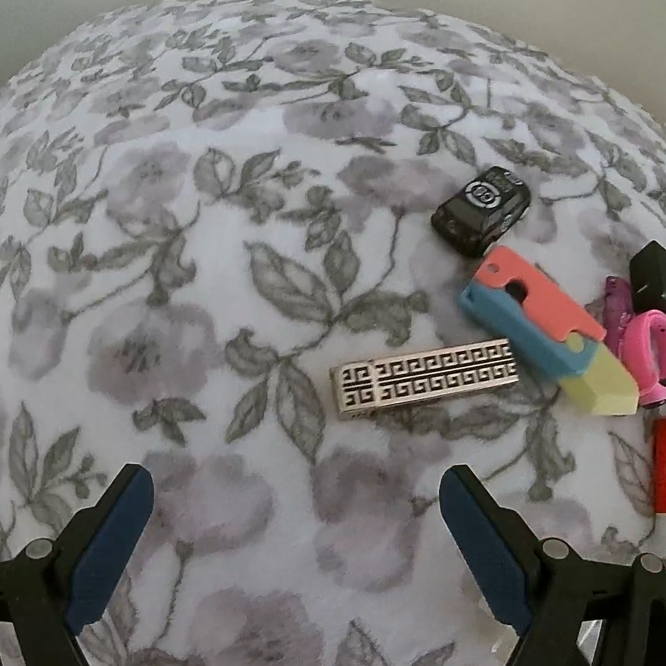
**Suppose the photo fades out column by column, beginning on the right. Is the black toy car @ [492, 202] gone before the middle of the picture?
1: yes 2: no**
1

**Dragging a cursor across the photo from the left edge to the right edge, which would it pass first, the gold-and-black patterned bar or the black toy car?
1: the black toy car 2: the gold-and-black patterned bar**
2

